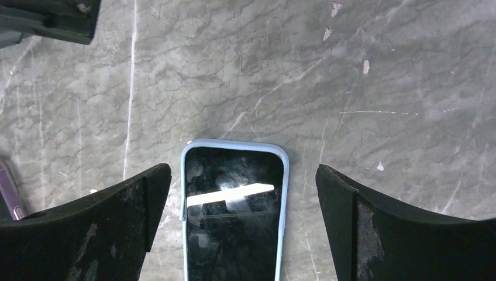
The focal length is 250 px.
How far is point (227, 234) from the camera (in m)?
0.19
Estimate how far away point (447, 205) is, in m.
0.17
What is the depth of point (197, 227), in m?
0.20
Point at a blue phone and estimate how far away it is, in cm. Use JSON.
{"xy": [234, 234], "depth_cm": 19.2}
